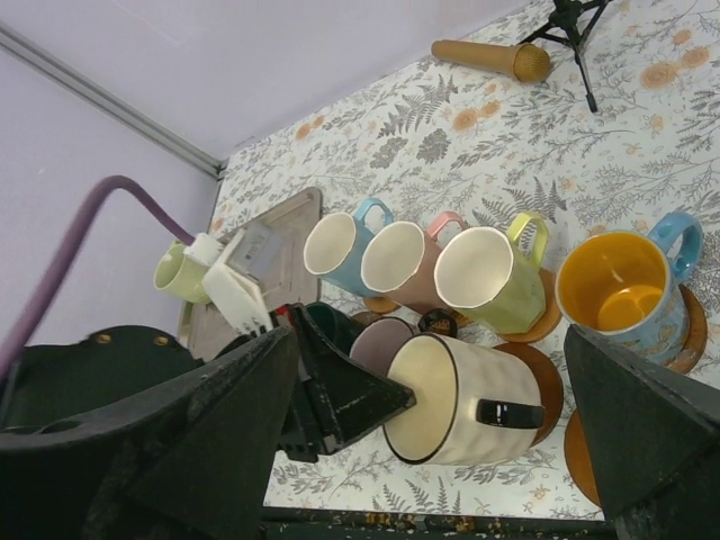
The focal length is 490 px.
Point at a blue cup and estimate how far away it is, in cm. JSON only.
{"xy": [340, 236], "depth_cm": 58.3}
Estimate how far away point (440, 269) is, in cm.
46.7
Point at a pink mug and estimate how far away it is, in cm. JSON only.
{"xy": [399, 255], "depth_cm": 52.7}
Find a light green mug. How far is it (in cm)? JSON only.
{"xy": [489, 286], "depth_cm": 44.6}
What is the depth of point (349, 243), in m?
0.57
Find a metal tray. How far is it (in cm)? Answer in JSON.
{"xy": [290, 286], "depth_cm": 77.9}
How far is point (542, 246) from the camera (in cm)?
48.4
